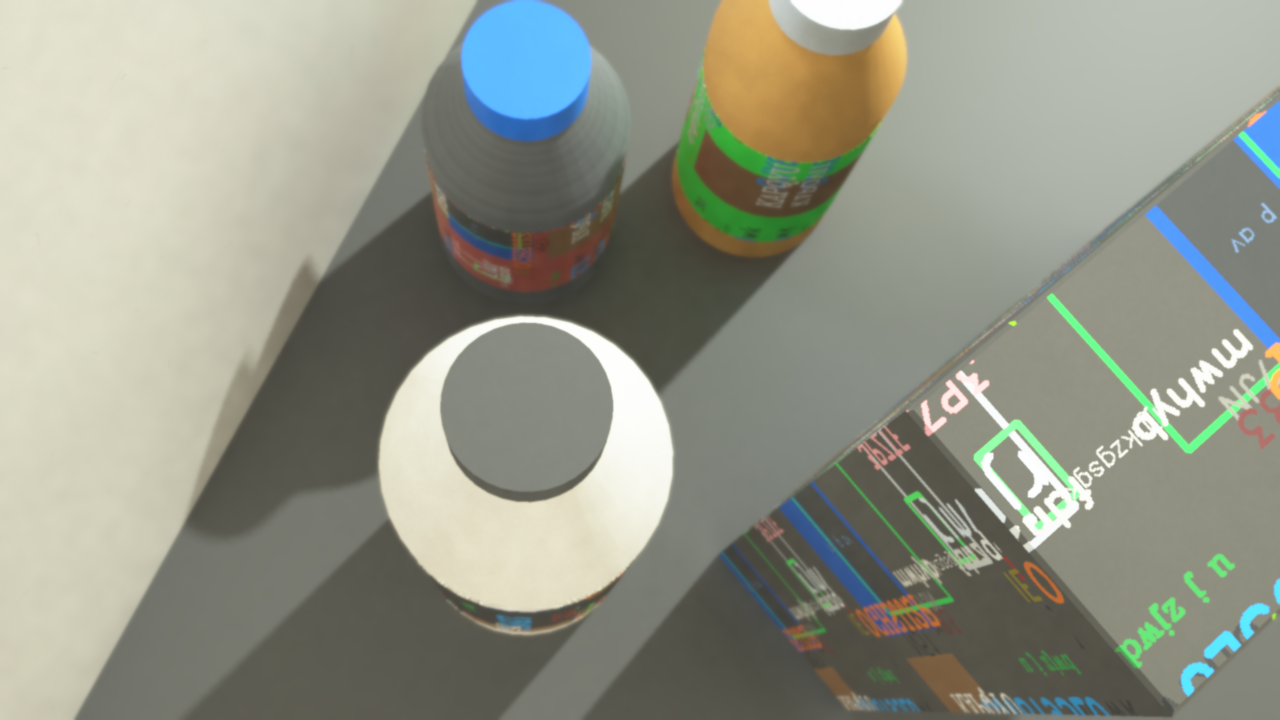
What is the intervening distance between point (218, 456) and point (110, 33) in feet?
0.63

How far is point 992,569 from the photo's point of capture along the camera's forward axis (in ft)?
0.73

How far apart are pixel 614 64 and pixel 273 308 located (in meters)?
0.14

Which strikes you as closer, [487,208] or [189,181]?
[189,181]

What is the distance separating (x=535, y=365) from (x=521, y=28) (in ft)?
0.38

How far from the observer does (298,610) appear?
0.40 metres

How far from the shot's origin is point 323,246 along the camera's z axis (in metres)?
0.41

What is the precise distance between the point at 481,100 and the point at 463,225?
0.06 m

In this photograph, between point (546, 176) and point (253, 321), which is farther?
point (253, 321)

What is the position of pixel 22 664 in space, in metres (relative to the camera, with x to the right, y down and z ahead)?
(-0.146, 0.072, 0.329)

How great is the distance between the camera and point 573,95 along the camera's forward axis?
1.052 ft

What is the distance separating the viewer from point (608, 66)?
1.176 feet

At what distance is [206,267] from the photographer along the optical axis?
1.068 feet

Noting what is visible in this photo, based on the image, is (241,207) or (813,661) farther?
(813,661)

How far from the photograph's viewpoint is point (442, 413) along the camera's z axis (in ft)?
0.78

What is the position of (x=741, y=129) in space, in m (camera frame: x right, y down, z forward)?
(0.026, -0.059, 0.353)

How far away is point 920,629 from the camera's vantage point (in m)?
0.28
